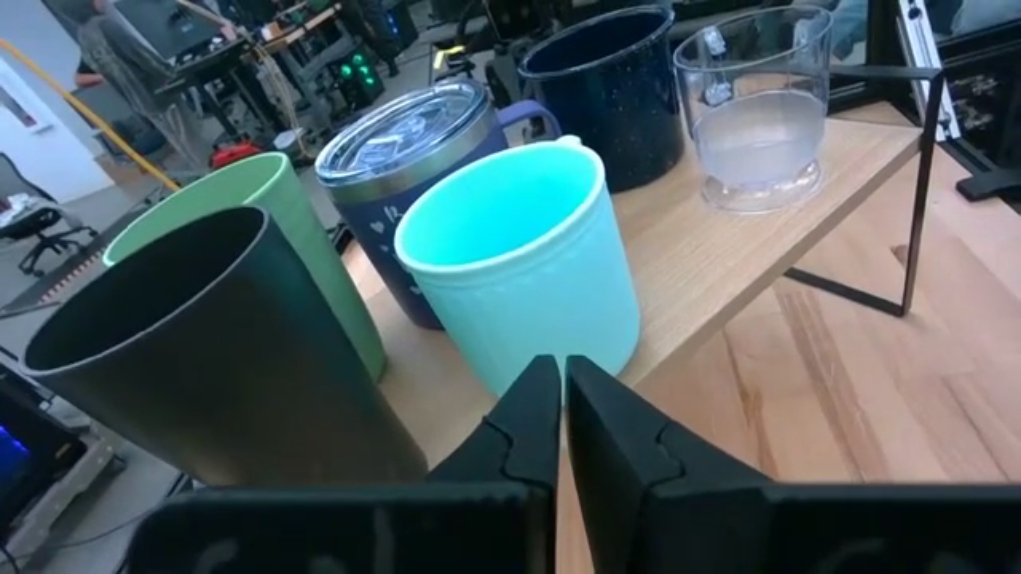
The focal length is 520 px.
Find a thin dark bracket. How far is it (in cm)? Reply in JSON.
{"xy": [867, 72], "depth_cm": 28.8}
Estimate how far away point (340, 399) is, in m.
0.178
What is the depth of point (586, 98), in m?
0.307
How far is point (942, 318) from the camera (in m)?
0.359
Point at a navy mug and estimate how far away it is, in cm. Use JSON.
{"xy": [434, 129], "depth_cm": 25.5}
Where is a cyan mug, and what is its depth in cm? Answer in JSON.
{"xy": [519, 204], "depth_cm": 23.8}
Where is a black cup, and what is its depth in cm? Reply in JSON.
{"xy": [597, 70], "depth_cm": 29.6}
